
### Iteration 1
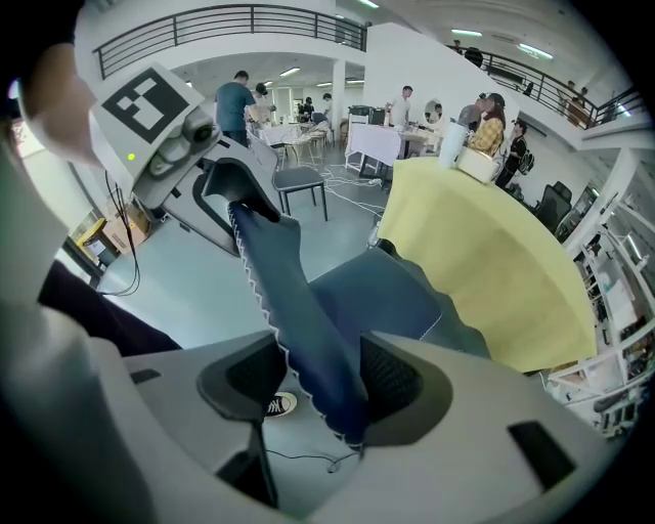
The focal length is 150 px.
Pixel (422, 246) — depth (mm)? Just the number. 635
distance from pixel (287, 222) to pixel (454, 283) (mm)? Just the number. 723

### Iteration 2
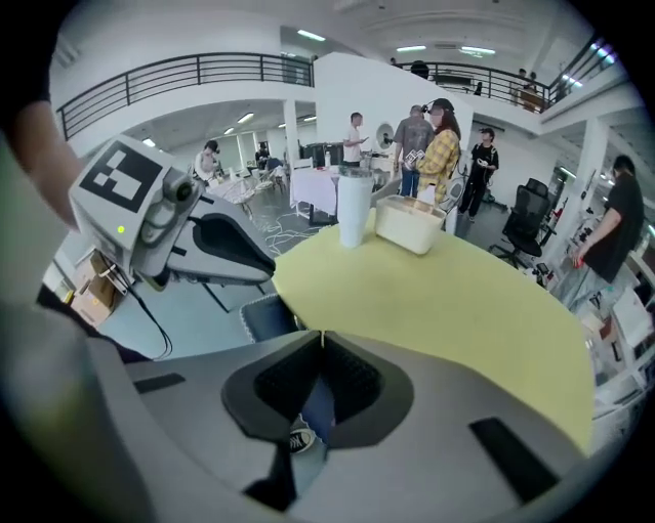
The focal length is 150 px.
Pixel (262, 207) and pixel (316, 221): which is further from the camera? pixel (262, 207)
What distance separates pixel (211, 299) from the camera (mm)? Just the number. 1249
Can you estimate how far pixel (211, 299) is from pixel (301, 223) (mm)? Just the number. 1558
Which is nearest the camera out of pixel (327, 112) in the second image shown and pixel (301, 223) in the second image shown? pixel (301, 223) in the second image shown
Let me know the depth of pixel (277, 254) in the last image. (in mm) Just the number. 1694

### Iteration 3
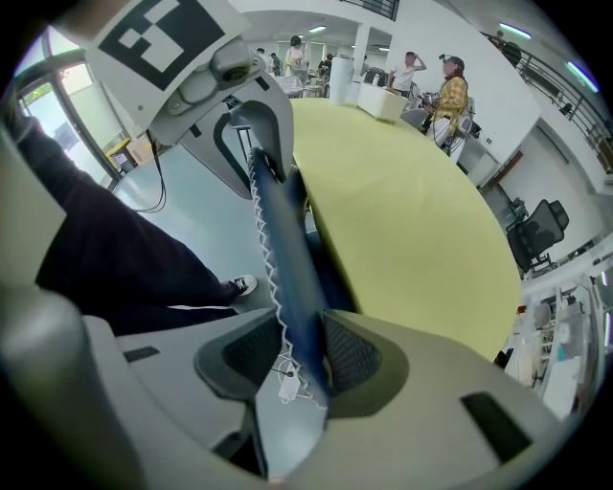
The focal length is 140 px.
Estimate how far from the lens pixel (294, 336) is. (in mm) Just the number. 94
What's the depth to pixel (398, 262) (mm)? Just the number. 209
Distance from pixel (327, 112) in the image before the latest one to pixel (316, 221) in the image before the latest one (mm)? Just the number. 3664
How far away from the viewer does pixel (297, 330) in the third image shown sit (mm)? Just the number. 95
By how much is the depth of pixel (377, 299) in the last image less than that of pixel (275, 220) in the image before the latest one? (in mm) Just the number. 2160
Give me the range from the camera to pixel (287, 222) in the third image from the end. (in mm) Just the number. 200
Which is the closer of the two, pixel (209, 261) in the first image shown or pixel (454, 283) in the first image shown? pixel (454, 283) in the first image shown
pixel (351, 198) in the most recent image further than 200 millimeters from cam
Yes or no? yes
